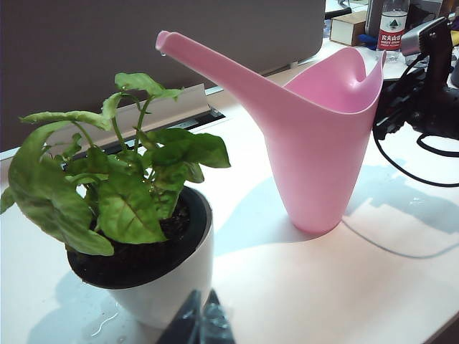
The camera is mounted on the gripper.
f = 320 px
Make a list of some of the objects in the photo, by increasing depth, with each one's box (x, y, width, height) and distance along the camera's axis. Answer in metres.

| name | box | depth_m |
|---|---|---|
| potted green plant | [1, 73, 229, 254] | 0.213 |
| pink watering can | [156, 31, 228, 203] | 0.314 |
| dark gray partition panel | [1, 0, 324, 151] | 0.624 |
| plastic water bottle | [377, 0, 33, 61] | 0.875 |
| small wooden box | [330, 11, 36, 35] | 1.078 |

